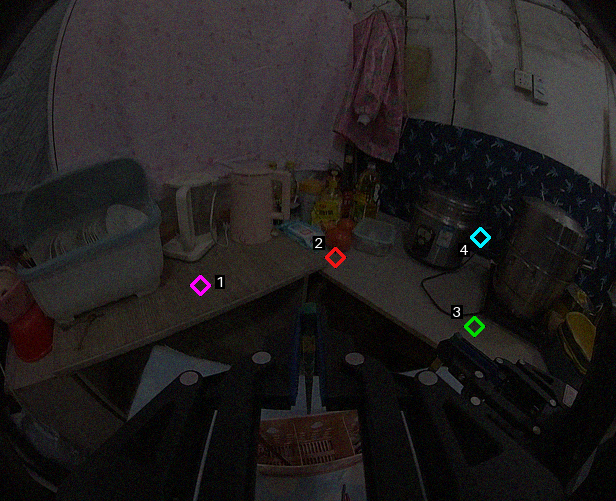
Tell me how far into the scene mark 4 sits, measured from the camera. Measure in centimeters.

About 85 cm

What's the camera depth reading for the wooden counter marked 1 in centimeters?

About 54 cm

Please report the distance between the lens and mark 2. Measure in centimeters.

About 77 cm

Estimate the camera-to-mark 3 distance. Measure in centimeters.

About 52 cm

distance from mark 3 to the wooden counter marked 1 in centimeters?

About 74 cm

